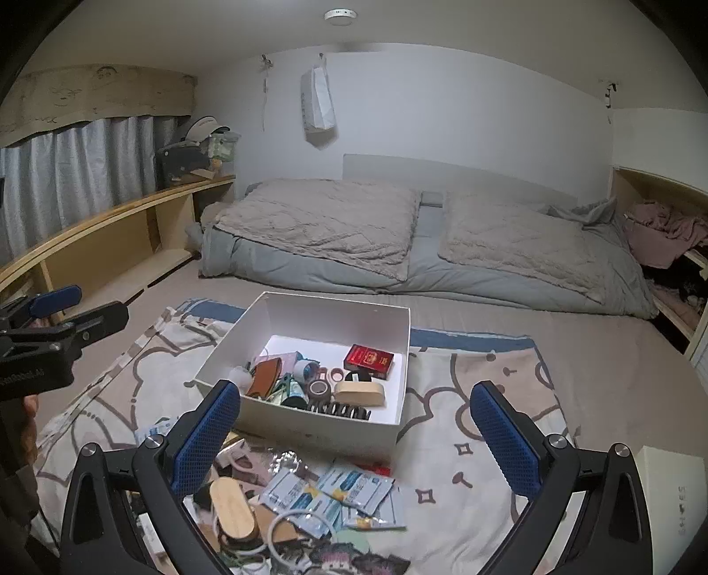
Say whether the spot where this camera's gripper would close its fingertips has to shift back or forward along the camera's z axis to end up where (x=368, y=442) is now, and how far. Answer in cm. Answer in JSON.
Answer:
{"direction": "forward", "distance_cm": 19.9}

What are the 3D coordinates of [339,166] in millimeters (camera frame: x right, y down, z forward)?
(-72, -615, 1105)

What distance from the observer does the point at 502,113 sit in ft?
2.768

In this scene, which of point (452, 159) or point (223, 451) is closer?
point (223, 451)

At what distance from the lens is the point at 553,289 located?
2.433 ft

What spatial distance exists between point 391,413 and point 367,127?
3.604ft

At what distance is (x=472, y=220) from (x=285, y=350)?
2.423 ft

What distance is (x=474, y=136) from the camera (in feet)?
3.065

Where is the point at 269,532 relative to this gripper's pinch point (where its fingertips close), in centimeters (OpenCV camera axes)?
(-9.8, 22.0, 8.6)

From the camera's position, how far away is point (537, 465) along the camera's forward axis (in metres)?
0.056

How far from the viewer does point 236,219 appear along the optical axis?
85.3cm

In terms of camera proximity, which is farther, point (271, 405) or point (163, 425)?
point (163, 425)

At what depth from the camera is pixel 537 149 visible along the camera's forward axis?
886 mm

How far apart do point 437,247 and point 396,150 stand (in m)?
0.498

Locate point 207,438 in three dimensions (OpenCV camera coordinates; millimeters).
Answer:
(-52, 47, 78)

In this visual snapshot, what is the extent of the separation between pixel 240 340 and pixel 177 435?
44.1cm

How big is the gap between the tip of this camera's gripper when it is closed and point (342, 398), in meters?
0.333

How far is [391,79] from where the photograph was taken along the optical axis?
2.826ft

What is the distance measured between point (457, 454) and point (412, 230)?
76.0cm

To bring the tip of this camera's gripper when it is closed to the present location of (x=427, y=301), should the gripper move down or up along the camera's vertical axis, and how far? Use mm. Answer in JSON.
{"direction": "up", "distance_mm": 46}

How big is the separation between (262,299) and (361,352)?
0.233 m

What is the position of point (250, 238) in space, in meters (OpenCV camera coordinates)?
(-0.353, -0.220, 0.848)

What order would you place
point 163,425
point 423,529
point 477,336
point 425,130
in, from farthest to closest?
point 425,130 → point 477,336 → point 163,425 → point 423,529

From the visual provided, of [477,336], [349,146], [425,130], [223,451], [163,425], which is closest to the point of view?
[223,451]

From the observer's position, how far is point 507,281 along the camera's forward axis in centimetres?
78.2

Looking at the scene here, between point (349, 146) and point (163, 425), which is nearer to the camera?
point (163, 425)

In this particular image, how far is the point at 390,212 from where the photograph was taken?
0.924m
